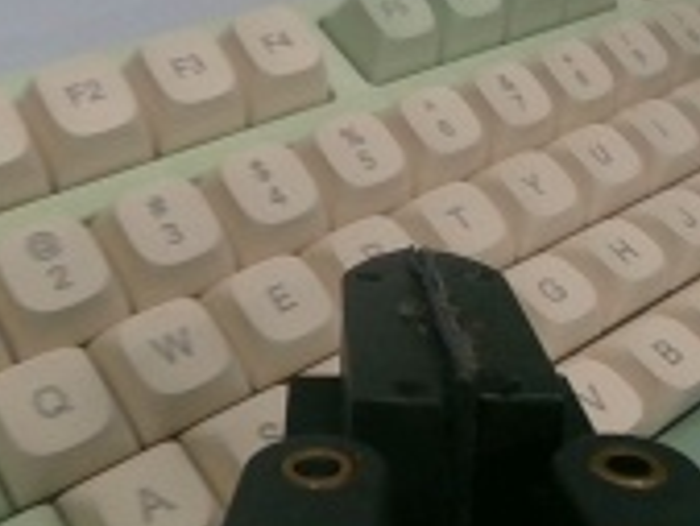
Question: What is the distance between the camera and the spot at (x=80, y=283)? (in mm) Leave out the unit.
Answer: 124

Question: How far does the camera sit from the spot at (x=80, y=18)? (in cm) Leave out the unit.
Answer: 21.7

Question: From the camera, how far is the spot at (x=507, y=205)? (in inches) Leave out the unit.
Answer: 6.3

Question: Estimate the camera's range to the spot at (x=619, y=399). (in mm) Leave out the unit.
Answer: 137

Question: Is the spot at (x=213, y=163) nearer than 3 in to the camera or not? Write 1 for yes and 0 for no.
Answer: 0

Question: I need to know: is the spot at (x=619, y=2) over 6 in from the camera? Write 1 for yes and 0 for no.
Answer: 1

